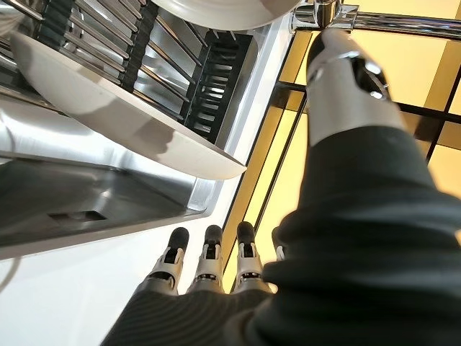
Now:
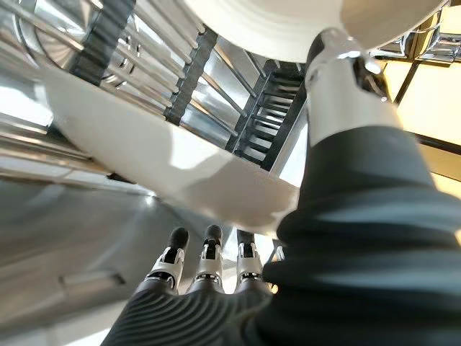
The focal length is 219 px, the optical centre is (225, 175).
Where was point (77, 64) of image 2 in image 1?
[38, 31]
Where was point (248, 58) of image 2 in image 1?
[189, 28]
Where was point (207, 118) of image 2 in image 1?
[158, 84]
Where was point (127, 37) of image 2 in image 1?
[79, 8]
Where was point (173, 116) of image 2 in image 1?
[127, 80]
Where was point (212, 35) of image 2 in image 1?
[154, 7]
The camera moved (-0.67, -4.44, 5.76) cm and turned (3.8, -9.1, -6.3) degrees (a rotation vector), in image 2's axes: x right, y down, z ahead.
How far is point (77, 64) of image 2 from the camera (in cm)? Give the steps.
In image 1: (38, 31)
Lens distortion: small
With the camera's turn undone = (38, 31) rotated by (-3.8, 9.1, 6.3) degrees = (110, 49)
Parallax in x = 110 - 77 = 33 px
Pixels from centre = 110 - 225 = -115 px
Depth = (focal length * move right - pixels from centre * move ahead) / parallax = (219 * (-0.67) - (-115) * 5.76) / 33 = (-146.73 - (-662.4)) / 33 = 515.67 / 33 = 15.6 cm
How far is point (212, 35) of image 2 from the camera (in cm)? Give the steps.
In image 1: (154, 7)
Lens distortion: small
With the camera's turn undone = (154, 7) rotated by (-3.8, 9.1, 6.3) degrees = (210, 29)
Parallax in y = 29 - 35 = -6 px, too small to triangulate
Depth ≈ 23.9 cm
